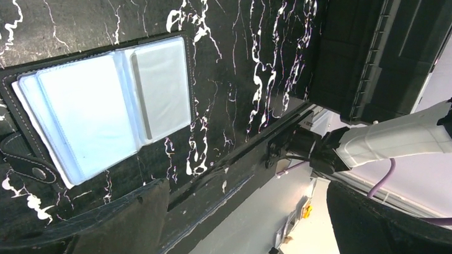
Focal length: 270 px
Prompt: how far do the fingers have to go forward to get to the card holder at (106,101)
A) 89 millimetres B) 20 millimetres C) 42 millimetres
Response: A)

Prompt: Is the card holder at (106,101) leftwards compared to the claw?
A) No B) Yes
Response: B)

